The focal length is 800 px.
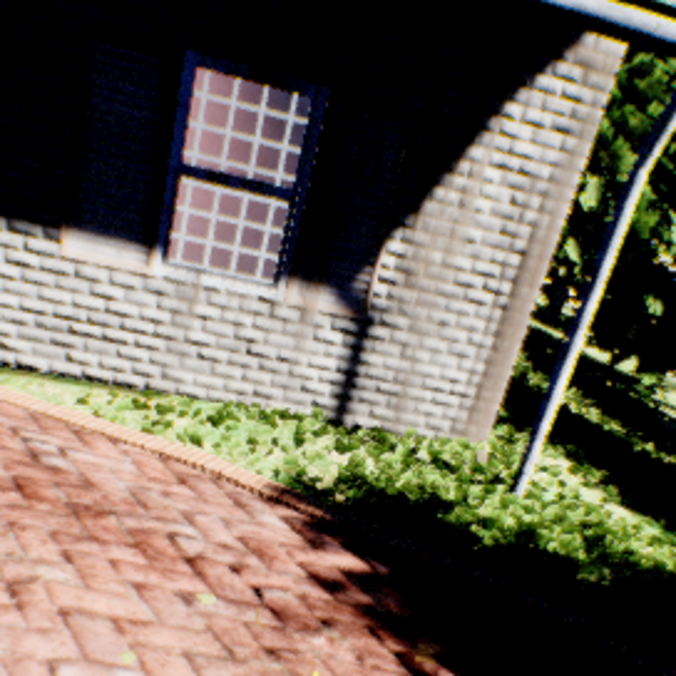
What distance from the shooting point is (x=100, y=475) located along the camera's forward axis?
4967 millimetres

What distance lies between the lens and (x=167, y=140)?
6.10 m

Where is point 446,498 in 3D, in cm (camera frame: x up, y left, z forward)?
(-124, -81, 585)

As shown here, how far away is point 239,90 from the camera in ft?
32.5

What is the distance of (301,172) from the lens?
6.29 metres

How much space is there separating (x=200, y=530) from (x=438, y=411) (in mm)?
3027

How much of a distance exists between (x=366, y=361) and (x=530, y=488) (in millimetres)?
1755

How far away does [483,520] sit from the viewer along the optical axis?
534 cm

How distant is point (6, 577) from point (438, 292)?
4.12 m

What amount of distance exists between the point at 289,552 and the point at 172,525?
70cm

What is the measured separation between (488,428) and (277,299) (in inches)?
88.0

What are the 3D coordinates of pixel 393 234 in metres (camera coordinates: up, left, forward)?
(0.75, -0.44, 6.51)

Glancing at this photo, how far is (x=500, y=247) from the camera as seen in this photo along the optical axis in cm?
665

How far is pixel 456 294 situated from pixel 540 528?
2096mm

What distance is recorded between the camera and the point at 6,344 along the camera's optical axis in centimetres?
639

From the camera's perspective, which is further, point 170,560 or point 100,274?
point 100,274

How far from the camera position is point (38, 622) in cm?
345

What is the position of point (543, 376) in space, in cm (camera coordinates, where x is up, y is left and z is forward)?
(-59, -272, 1059)

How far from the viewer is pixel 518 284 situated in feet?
22.2
